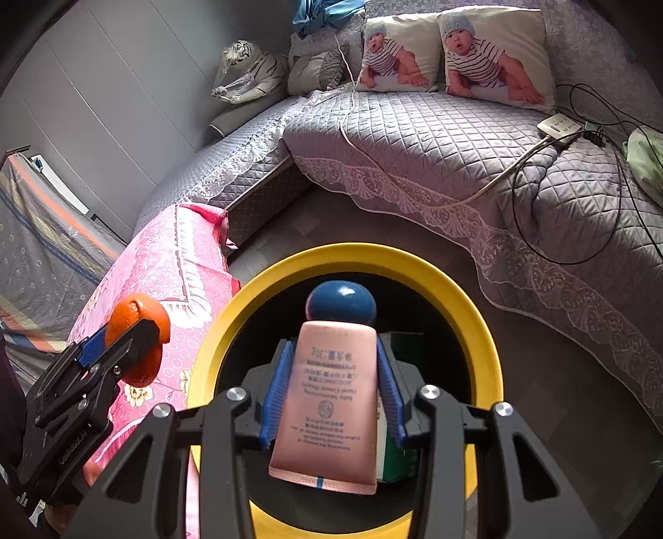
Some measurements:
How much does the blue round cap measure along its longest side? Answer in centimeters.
3.1
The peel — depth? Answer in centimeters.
12.5
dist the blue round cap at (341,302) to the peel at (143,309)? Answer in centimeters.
12.2
